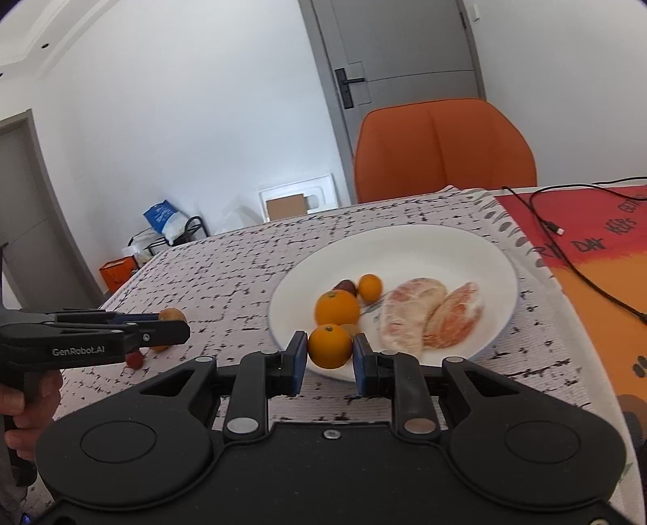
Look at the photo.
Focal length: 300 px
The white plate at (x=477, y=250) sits 253 millimetres from the camera.
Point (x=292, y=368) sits 96 millimetres from the camera.
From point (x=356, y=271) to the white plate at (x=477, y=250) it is 120 millimetres.
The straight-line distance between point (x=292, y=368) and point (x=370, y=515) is 64 millimetres.
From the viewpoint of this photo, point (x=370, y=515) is 34 millimetres away.
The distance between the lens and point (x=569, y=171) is 755 millimetres.
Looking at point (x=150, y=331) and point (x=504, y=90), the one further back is point (x=504, y=90).
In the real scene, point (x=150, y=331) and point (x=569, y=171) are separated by 1162 millimetres, point to point.
